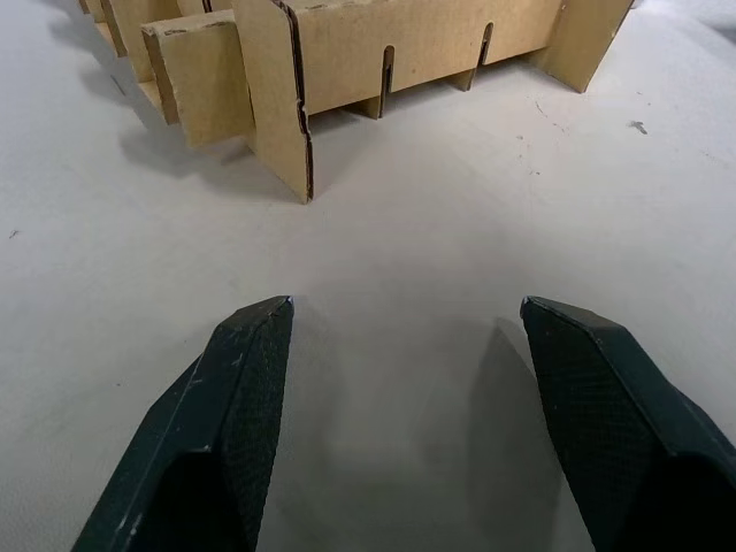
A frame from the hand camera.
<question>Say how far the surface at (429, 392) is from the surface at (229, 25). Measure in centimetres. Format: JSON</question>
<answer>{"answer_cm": 9.8}</answer>
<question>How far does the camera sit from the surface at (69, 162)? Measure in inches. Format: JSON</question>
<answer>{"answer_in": 5.0}</answer>
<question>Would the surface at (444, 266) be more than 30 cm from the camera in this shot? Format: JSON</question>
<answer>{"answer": false}</answer>
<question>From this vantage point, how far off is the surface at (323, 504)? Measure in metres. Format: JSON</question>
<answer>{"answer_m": 0.076}</answer>
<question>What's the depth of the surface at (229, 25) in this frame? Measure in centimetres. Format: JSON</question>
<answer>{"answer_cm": 10.9}</answer>
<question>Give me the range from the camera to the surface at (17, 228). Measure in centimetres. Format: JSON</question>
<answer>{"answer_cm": 10.9}</answer>
